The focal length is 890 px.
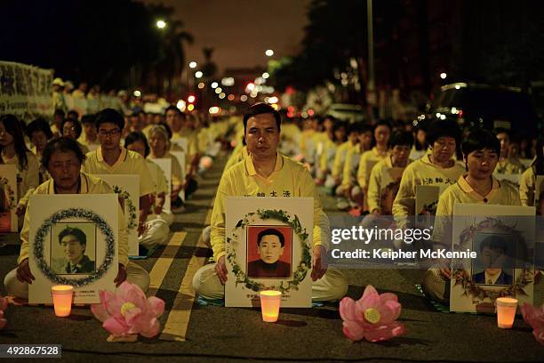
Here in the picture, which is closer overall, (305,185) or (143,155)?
(305,185)

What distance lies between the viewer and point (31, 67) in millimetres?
19672

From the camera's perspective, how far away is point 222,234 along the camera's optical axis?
751 cm

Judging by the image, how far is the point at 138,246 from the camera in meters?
10.2

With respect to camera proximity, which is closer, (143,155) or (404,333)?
(404,333)

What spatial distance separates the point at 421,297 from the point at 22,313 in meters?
3.56

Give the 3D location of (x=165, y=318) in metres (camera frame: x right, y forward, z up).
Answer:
(-0.87, 7.27, -1.11)

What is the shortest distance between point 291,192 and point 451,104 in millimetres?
14540

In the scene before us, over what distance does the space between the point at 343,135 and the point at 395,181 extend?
860cm

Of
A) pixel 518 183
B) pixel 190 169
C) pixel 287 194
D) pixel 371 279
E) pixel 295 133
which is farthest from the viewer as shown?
pixel 295 133

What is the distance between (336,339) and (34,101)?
564 inches

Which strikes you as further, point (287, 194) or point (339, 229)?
point (339, 229)

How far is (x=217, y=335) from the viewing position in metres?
6.66

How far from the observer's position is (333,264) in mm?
10344

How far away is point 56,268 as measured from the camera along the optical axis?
720cm

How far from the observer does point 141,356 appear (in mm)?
6059

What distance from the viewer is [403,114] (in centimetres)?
4022

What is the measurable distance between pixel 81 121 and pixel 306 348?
11063 millimetres

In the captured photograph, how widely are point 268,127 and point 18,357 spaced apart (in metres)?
2.74

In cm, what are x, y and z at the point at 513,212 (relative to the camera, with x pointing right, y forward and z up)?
(196, 725, -25)

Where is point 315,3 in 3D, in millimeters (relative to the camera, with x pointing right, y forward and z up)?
(2699, 55906, 11158)

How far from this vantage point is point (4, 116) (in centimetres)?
1180

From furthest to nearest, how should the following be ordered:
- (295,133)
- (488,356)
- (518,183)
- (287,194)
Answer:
(295,133) > (518,183) > (287,194) > (488,356)
